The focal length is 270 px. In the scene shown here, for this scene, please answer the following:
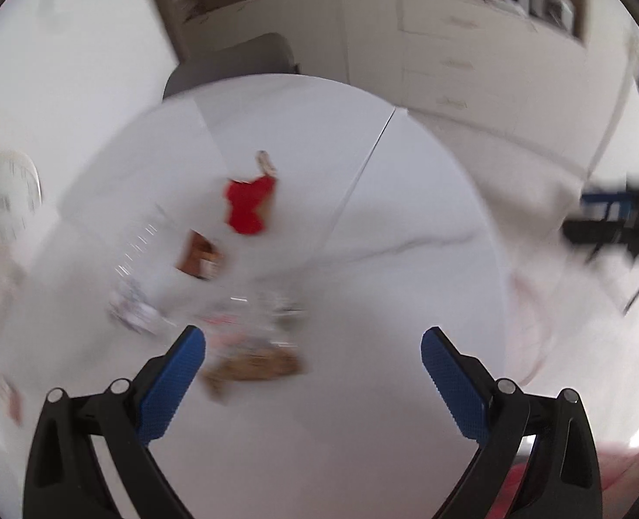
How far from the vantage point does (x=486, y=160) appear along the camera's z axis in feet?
4.443

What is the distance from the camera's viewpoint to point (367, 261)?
0.919ft

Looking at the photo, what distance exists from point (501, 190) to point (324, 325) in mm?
1488

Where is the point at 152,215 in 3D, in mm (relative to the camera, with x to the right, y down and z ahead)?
(-273, -73, 377)

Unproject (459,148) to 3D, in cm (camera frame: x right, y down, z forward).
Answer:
(88.1, -69.3, 142.2)

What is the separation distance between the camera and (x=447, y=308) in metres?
0.241

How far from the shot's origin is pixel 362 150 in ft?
1.230

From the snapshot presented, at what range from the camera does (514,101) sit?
1181 mm

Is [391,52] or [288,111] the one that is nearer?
[288,111]

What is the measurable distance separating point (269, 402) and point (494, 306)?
0.243 metres

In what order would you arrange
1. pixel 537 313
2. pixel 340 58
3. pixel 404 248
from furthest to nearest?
pixel 340 58
pixel 537 313
pixel 404 248

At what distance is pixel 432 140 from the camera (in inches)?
14.69

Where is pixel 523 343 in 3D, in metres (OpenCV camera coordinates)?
(0.846, 0.346, 0.836)

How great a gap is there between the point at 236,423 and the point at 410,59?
1.957 m

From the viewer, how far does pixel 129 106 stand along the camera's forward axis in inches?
23.92

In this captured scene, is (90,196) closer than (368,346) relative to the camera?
No

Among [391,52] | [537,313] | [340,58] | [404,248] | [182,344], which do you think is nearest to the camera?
[182,344]

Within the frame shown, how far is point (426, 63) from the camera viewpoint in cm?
129.5

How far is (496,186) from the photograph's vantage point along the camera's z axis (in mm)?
1247

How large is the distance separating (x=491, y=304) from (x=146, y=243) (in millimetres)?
459

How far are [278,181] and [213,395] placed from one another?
282mm

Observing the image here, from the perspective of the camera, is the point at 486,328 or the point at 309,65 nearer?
the point at 486,328

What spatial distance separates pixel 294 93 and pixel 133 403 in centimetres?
61.2
